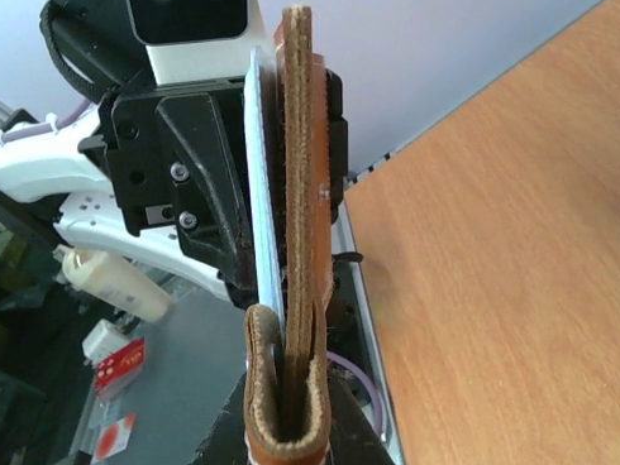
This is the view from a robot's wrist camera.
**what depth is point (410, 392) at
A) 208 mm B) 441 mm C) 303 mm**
B

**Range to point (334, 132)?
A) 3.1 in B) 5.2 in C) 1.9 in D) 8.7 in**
D

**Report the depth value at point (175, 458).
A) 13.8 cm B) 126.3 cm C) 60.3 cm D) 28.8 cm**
C

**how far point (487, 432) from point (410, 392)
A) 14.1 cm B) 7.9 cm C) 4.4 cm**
B

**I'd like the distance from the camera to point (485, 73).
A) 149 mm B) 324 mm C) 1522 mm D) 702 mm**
D

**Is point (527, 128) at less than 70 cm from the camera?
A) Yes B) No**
A

